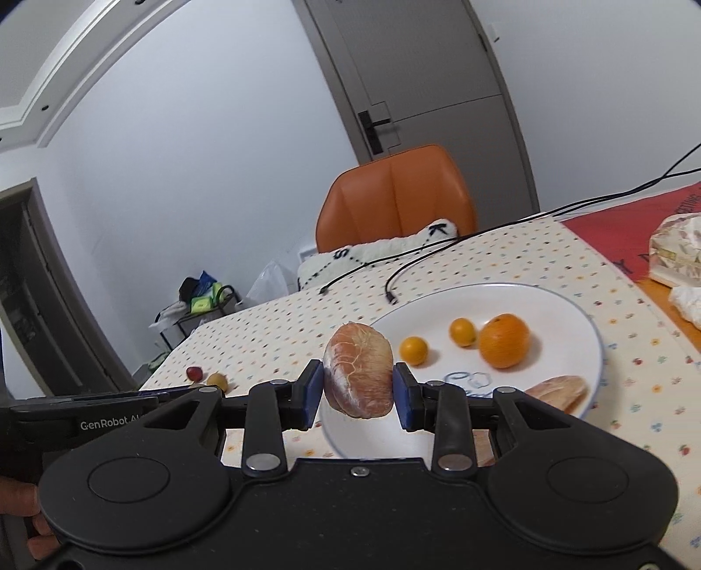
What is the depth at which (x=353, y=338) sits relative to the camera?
5.47 inches

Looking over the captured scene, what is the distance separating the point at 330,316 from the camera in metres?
0.442

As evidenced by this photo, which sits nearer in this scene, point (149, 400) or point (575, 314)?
point (149, 400)

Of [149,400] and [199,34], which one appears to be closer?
[149,400]

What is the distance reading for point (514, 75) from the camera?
117.2 centimetres

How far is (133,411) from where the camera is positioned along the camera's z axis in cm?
11.6

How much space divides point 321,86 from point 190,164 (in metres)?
0.889

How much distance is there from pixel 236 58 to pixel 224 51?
10.4cm

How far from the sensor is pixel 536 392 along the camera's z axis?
16.5 cm

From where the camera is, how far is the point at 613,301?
0.778ft

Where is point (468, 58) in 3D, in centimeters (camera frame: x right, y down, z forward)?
(54.6, -117.4, 129.3)

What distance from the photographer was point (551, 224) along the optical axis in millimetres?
436

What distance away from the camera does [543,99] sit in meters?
1.033

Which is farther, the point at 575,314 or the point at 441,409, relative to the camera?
the point at 575,314

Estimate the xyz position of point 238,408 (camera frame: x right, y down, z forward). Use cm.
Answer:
(-3.6, 3.5, 8.9)

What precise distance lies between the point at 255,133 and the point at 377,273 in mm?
1461

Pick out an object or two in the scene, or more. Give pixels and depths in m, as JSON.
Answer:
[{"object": "white plate", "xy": [582, 319], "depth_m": 0.193}, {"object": "peeled pinkish citrus segment", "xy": [358, 371], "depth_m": 0.126}, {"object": "orange", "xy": [503, 341], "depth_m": 0.218}]

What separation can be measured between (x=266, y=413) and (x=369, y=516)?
4.3cm
